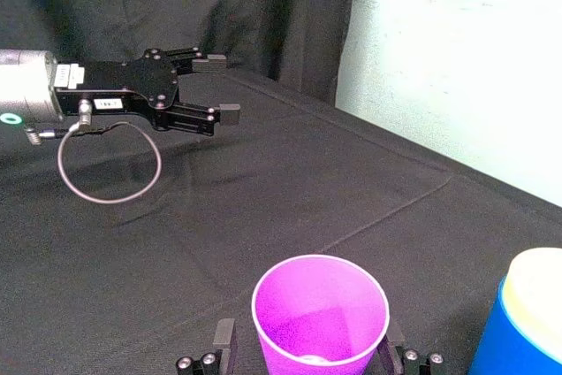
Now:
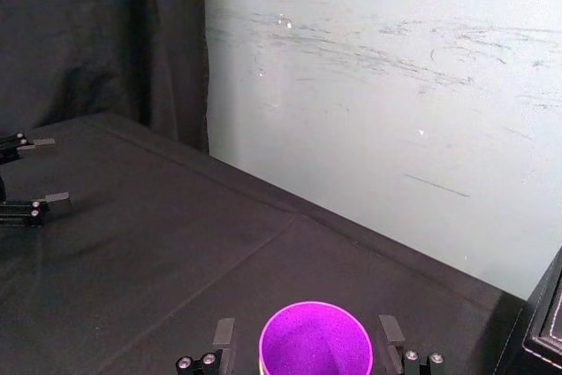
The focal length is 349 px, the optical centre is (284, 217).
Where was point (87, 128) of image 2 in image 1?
[221, 79]
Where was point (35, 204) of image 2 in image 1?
[211, 110]
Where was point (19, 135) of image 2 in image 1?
[196, 49]
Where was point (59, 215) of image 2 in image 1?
[204, 146]
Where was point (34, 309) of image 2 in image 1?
[187, 222]
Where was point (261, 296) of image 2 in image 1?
[424, 248]
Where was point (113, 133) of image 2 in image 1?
[246, 85]
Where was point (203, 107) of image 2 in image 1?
[334, 68]
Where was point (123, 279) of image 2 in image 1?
[270, 209]
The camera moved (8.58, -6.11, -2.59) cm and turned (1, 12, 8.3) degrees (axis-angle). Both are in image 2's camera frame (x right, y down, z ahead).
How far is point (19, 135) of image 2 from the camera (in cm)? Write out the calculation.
In image 1: (196, 49)
Lens distortion: small
Corrected for the turn = (196, 49) rotated by (-1, -12, -8.3) degrees = (88, 63)
Shift in y = 63 − 135 = -72 px
Pixels from centre = 63 − 217 = -154 px
Depth = (focal length × move down − pixels from centre × move ahead) ÷ shift = (349 × (-6.11) − (-154) × (-2.59)) ÷ (-72) = (-2132.39 − 398.86) ÷ (-72) = -2531.25 ÷ (-72) = 35.2 cm
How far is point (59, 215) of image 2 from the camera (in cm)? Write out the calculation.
In image 1: (204, 146)
Lens distortion: small
Corrected for the turn = (204, 146) rotated by (-1, -12, -8.3) degrees = (113, 166)
Shift in x = 113 − 59 = 54 px
Pixels from centre = 113 − 284 = -171 px
Depth = (focal length × move right − pixels from centre × move ahead) ÷ shift = (349 × 8.58 − (-171) × (-2.59)) ÷ 54 = (2994.42 − 442.89) ÷ 54 = 2551.53 ÷ 54 = 47.3 cm
